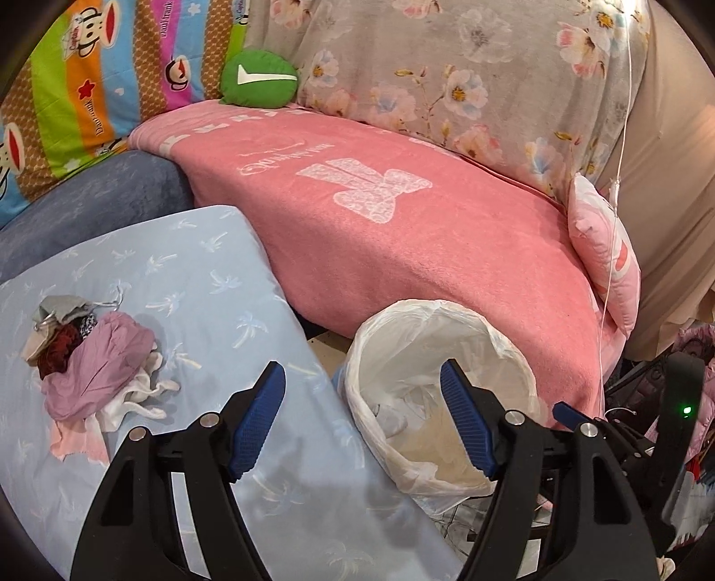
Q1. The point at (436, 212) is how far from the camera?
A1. 19.9 inches

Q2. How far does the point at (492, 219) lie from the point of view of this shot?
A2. 21.6 inches

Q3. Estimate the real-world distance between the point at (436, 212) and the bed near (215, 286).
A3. 16.1 inches

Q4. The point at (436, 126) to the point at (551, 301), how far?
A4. 29.4 inches

